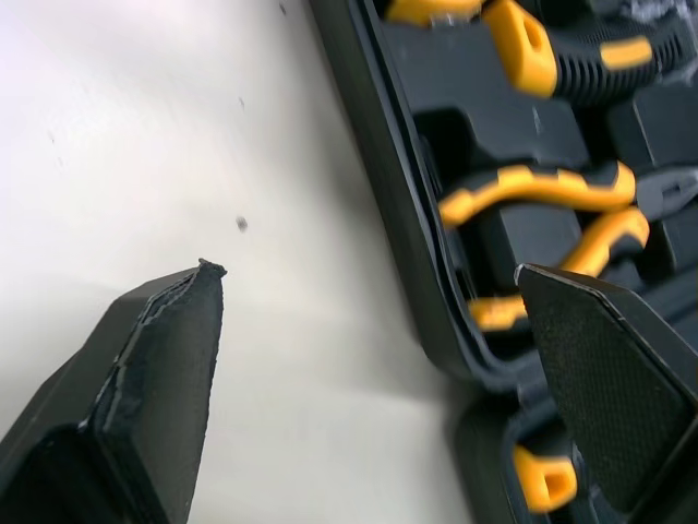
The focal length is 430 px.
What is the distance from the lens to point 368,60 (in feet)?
0.418

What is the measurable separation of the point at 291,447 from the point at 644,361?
92 millimetres

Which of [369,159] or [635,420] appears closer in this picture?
[635,420]

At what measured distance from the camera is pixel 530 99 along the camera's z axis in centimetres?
15.1

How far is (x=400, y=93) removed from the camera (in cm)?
12.7

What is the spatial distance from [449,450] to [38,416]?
4.65 inches

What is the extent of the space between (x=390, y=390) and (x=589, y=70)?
0.140 m

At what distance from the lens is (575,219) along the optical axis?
0.151 metres

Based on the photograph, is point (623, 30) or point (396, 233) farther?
point (623, 30)

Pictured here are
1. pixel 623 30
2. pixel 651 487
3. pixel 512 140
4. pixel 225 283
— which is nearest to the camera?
pixel 651 487

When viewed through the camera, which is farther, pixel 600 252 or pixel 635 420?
pixel 600 252

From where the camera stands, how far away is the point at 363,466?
128 millimetres

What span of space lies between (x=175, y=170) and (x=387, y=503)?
0.116m

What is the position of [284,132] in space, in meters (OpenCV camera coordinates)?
(-0.020, -0.039, 0.132)

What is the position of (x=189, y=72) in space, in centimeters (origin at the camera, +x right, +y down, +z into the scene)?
(-4.6, -5.5, 12.6)

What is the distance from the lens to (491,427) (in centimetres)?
12.7

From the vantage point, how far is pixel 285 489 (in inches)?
4.67

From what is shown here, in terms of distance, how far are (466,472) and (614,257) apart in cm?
9.1

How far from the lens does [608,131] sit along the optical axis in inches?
6.80

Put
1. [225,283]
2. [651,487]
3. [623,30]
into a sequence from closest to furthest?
1. [651,487]
2. [225,283]
3. [623,30]

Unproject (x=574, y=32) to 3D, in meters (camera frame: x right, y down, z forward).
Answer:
(0.090, -0.090, 0.169)

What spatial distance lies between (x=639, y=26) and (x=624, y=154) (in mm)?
55

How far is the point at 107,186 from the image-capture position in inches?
4.50
